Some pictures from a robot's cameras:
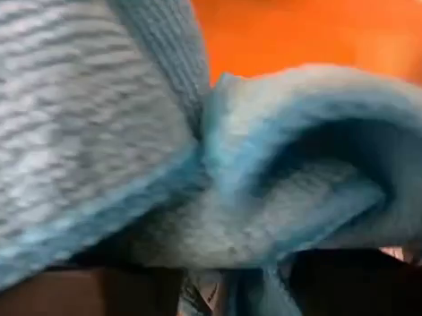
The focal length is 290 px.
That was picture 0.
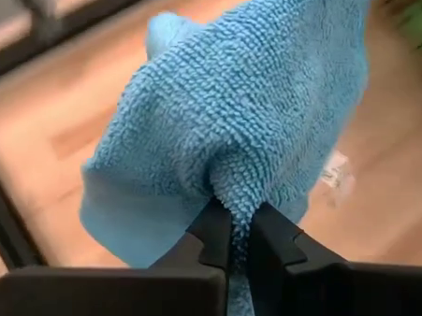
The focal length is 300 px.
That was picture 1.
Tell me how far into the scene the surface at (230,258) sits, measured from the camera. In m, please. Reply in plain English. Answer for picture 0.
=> I'd estimate 0.066 m.
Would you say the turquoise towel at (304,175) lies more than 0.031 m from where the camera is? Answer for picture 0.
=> yes
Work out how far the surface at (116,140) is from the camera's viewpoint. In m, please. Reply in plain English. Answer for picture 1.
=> 0.102 m, roughly.
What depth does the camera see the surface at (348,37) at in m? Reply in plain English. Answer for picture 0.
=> Looks like 0.194 m.
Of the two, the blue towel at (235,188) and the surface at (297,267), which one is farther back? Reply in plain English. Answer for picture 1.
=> The blue towel at (235,188) is the farther one.
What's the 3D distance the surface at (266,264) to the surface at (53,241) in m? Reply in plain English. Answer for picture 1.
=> 0.244 m or so.
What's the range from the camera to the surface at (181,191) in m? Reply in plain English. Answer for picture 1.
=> Somewhere near 0.109 m.
